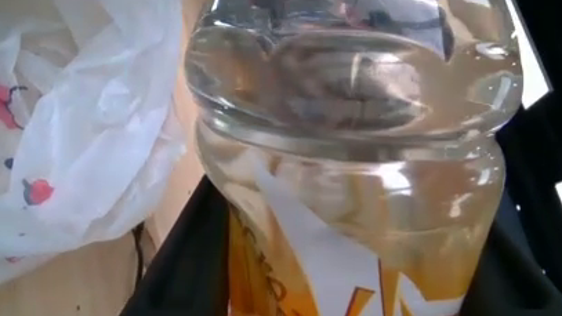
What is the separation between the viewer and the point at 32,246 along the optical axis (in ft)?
0.705

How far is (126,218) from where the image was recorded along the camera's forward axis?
11.30 inches

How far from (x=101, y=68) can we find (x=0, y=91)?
0.063 metres

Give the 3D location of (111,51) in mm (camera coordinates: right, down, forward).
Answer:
(-117, -73, 324)

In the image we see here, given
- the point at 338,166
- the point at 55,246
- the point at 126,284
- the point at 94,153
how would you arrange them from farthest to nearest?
1. the point at 126,284
2. the point at 94,153
3. the point at 55,246
4. the point at 338,166

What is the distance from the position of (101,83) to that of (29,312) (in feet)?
0.515

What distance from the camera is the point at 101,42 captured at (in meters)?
0.323

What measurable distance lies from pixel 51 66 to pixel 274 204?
29.5 cm

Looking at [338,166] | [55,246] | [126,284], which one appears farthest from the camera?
[126,284]

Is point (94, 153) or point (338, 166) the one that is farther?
point (94, 153)

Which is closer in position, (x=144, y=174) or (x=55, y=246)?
(x=55, y=246)

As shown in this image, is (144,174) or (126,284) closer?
(144,174)

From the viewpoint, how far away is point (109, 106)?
0.324m

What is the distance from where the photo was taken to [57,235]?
233mm

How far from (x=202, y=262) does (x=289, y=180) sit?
25mm

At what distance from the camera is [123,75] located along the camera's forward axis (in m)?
0.329

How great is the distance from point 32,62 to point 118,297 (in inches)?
7.17

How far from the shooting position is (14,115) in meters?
0.296

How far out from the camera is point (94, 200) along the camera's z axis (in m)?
0.276

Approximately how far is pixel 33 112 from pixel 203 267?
264 millimetres

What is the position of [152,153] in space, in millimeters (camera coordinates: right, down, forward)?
(-91, -2, 328)

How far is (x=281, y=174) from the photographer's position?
0.079 m

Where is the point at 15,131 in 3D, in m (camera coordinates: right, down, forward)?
(-0.166, -0.016, 0.291)
